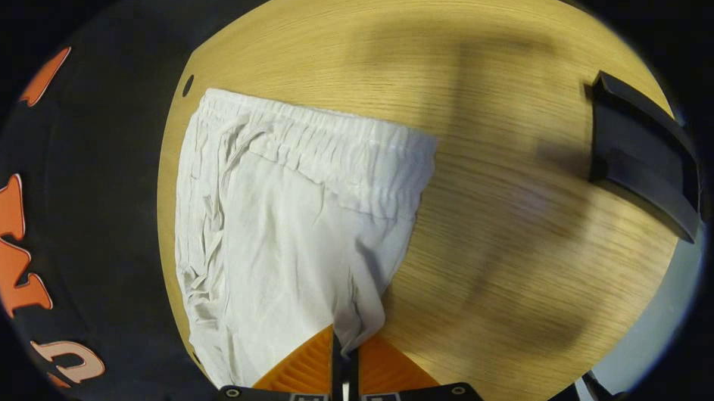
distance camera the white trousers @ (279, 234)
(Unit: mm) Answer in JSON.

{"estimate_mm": 166}

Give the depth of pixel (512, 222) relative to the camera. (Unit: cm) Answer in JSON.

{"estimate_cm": 10.0}

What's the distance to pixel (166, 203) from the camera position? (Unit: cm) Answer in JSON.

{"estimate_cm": 41.2}

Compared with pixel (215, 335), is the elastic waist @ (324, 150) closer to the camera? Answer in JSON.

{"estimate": true}

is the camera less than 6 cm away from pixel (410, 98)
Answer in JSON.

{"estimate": false}

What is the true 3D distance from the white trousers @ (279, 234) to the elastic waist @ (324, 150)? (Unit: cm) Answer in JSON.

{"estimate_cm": 7.5}

